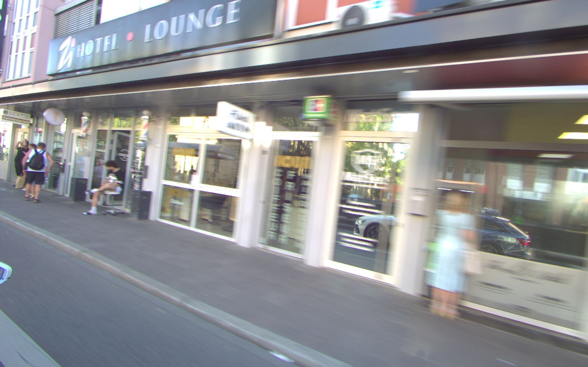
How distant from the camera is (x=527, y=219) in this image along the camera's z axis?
158 inches

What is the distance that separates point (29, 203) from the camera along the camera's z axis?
9.09 metres

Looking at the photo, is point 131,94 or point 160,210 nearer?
point 131,94

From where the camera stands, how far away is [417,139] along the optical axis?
4714 millimetres

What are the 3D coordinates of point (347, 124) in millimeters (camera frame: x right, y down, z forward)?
(965, -1192, 5594)

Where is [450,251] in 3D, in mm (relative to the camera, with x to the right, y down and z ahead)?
(2006, 743, 3918)

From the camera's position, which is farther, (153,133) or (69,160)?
(69,160)

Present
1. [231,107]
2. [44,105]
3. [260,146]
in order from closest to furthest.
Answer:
[231,107]
[260,146]
[44,105]

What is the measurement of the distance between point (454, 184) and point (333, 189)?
1.94 metres

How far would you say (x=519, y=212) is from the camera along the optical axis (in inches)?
159

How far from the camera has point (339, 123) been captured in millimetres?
5395

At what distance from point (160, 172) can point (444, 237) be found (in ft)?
22.6

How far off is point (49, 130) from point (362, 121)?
40.6 ft

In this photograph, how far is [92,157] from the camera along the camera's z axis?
388 inches

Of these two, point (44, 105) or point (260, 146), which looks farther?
point (44, 105)

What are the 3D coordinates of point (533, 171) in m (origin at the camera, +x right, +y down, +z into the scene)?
(3.16, -0.26, 4.01)

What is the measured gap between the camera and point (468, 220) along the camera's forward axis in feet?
12.5

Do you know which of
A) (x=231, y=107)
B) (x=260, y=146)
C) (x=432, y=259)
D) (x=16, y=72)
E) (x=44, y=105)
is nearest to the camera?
(x=432, y=259)

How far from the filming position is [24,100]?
10.5 metres

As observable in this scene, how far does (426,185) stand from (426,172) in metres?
0.19

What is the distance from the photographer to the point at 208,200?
8.30 meters

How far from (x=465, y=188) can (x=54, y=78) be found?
11.7 meters

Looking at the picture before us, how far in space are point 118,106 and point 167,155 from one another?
7.96 ft
